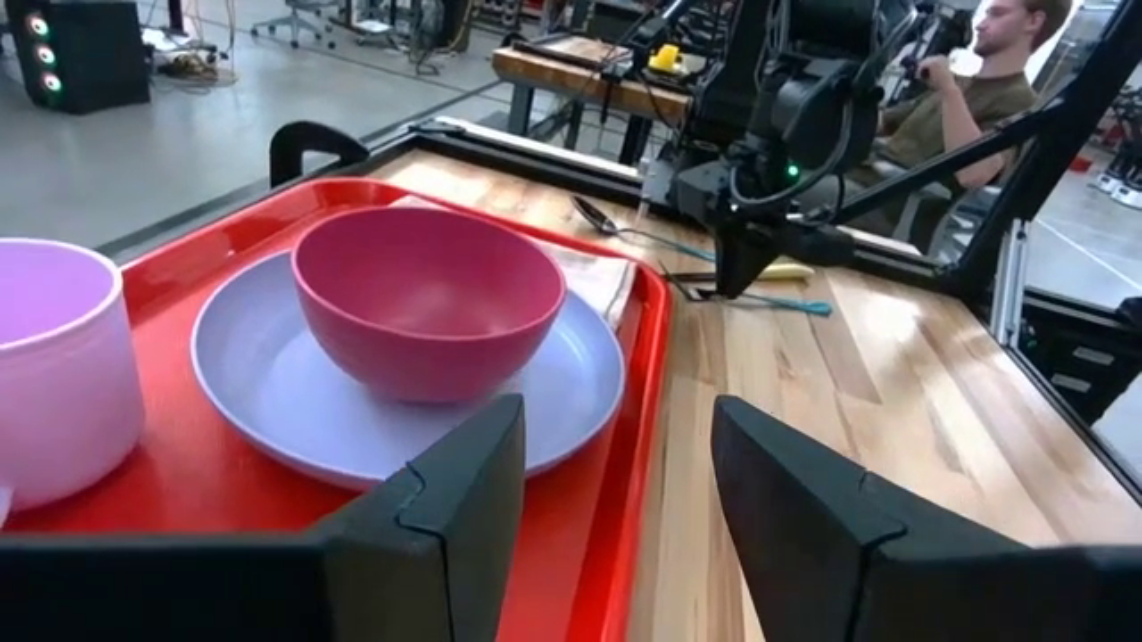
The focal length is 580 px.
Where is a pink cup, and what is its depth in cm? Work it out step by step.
Pixel: (74, 416)
Edges: (72, 246), (72, 493)
Size in the image = 493 - 246 = 247 px
Physical size ≈ 10.7 cm
Depth = focal length * physical size / size in the image = 580 * 10.7 / 247 = 25.1 cm
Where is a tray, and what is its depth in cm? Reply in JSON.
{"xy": [197, 484], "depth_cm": 27.1}
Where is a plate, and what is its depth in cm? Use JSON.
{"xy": [343, 436], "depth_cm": 31.0}
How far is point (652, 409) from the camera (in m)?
0.369
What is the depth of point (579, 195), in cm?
75.5
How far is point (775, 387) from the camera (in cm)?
46.1
